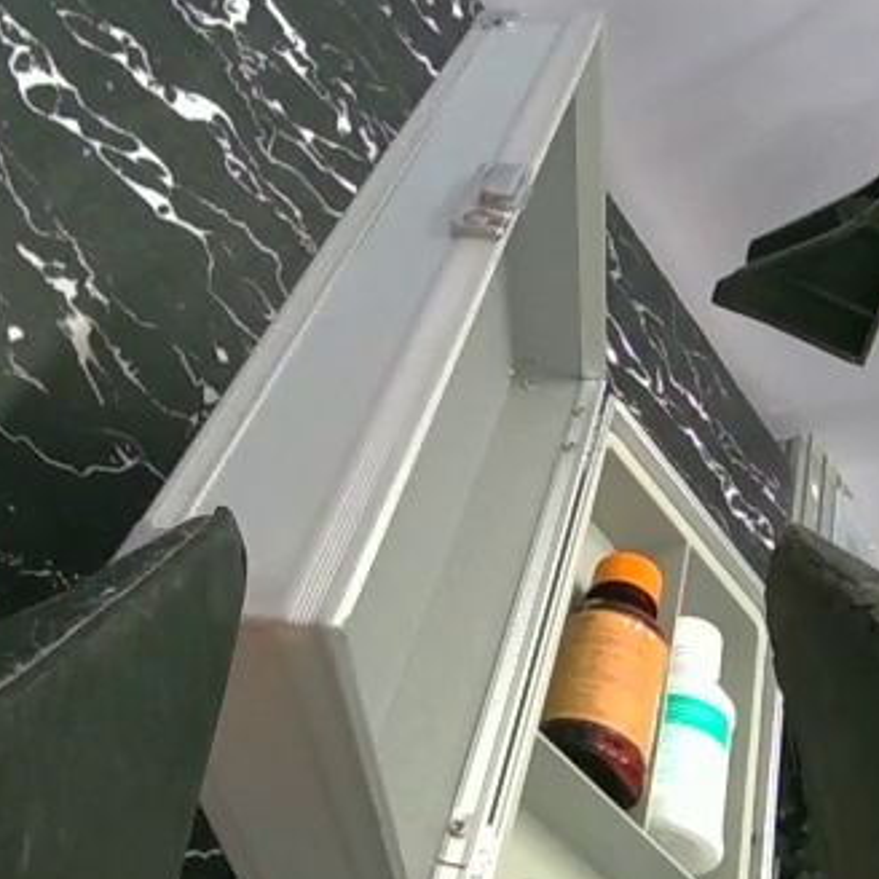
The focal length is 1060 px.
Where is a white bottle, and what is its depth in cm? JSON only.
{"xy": [692, 767], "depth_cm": 39.7}
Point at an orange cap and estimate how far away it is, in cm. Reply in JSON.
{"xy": [625, 566], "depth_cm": 42.7}
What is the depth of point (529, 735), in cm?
32.6
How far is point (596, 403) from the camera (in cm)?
42.6
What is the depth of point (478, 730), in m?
0.315
